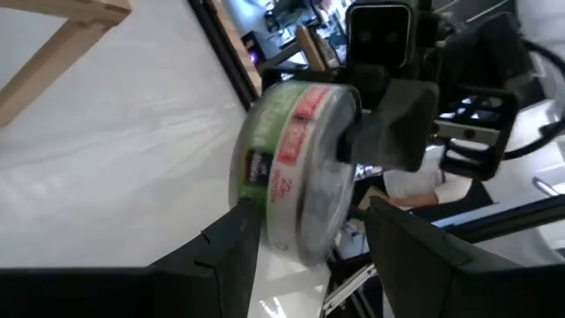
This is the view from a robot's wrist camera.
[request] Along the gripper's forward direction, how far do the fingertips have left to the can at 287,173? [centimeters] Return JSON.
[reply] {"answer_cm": 1.5}
